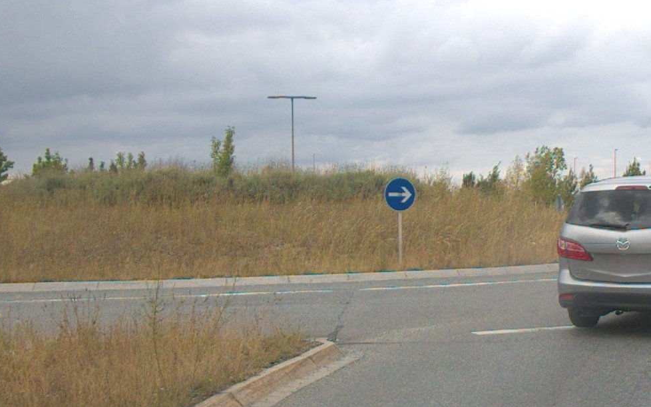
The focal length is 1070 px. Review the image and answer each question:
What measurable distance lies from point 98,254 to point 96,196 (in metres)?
5.39

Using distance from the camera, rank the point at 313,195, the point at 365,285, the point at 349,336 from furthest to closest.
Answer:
the point at 313,195
the point at 365,285
the point at 349,336

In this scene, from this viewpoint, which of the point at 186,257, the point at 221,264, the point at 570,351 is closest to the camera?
the point at 570,351

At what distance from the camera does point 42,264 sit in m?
20.4

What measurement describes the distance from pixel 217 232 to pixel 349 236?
8.59 feet

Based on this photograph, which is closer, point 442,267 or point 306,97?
point 442,267

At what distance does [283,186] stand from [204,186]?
182cm

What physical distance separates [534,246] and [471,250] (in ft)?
5.02

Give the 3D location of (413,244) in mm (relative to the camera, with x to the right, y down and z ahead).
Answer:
(1748, 769, 21406)

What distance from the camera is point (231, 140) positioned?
2825cm

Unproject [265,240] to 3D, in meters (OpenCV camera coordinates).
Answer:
(-1.17, 0.68, 21.15)

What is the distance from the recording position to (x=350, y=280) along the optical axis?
17.8 metres

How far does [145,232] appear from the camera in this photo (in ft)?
70.1

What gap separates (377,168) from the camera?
27.8m

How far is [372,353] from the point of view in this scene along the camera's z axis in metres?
10.0

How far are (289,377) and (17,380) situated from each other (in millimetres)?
2147

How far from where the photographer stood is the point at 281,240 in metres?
21.5

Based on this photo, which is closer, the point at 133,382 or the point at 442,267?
the point at 133,382

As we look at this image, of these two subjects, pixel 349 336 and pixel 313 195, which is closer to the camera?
pixel 349 336

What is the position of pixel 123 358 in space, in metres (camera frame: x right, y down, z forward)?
(-1.52, 1.11, 8.26)

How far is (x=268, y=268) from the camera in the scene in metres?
18.4

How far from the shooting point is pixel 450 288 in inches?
632

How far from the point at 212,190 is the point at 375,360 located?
16.0 metres
